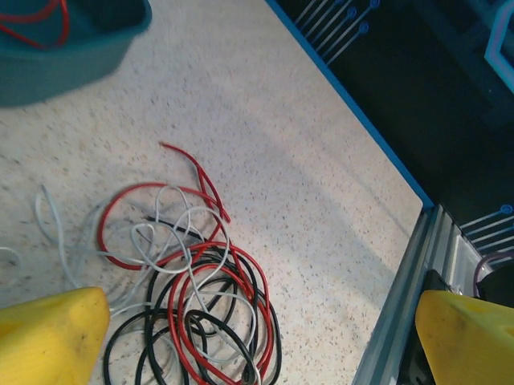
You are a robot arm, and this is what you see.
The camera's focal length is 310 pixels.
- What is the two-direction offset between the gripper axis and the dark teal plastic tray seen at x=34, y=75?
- left 14.2 centimetres, then up 5.0 centimetres
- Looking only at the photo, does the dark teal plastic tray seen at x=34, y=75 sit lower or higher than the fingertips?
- higher
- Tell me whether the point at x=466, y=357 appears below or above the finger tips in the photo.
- below
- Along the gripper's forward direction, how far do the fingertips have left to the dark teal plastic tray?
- approx. 13.5 centimetres
